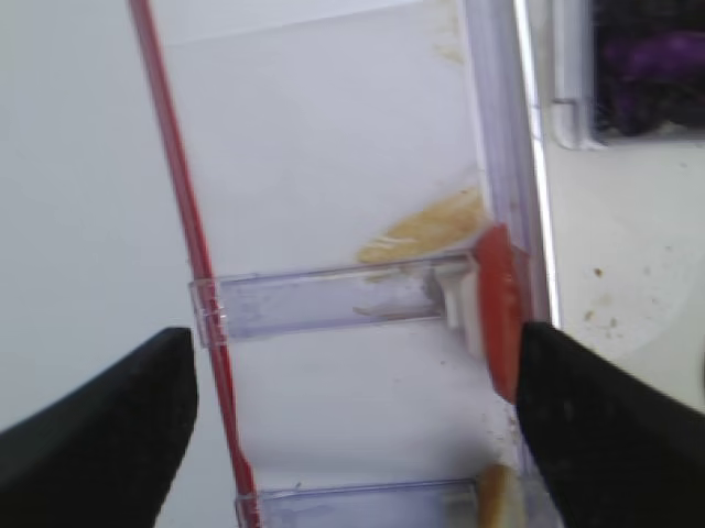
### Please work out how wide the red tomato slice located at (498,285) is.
1.9 cm.

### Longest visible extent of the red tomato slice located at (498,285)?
8.0 cm.

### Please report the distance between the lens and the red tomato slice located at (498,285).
23.3 cm.

